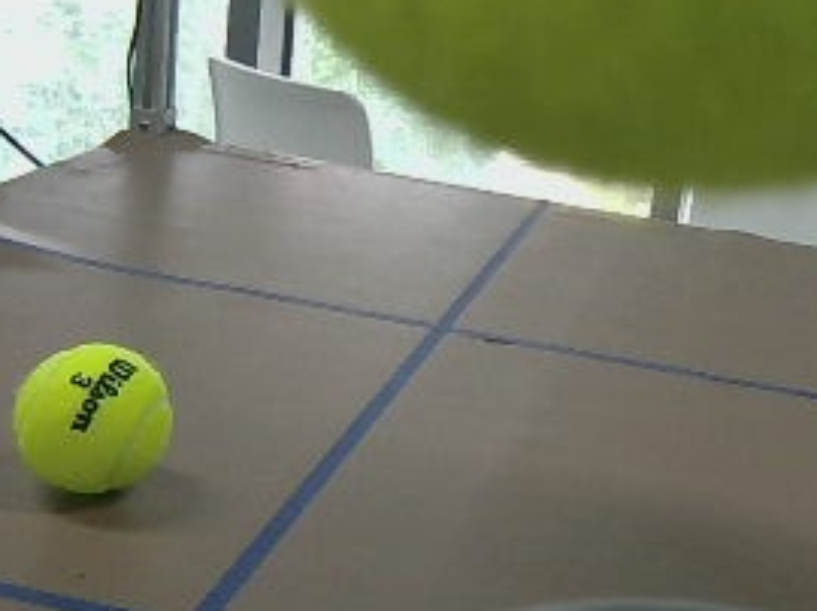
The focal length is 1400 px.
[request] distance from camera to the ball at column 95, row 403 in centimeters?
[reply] 62.4 centimetres
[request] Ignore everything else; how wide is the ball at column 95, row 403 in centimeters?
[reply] 6.7 centimetres
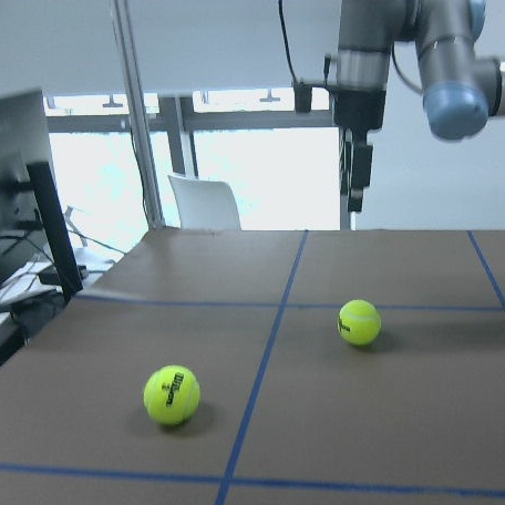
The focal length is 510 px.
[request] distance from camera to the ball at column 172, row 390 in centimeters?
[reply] 62.5 centimetres
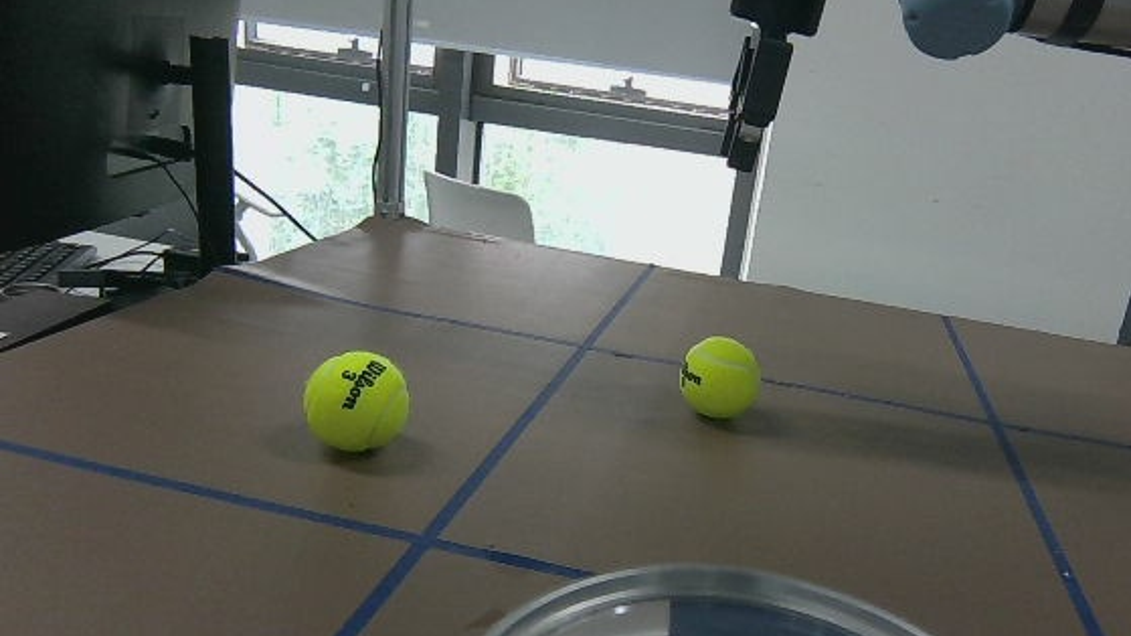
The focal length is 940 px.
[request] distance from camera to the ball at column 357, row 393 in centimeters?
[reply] 62.2 centimetres
